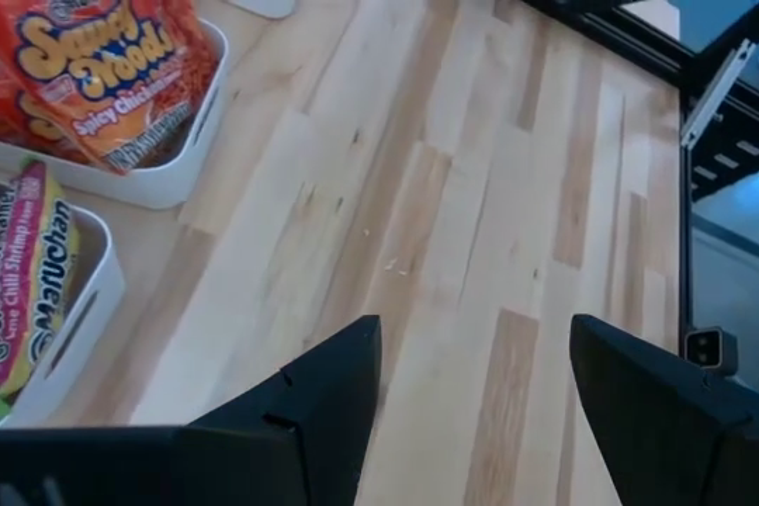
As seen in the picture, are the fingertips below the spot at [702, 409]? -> No.
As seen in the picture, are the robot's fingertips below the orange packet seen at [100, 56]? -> Yes.
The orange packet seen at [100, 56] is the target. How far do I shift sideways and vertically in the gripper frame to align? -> Left: 21.1 cm, up: 7.7 cm.
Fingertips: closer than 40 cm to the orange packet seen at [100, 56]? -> Yes.
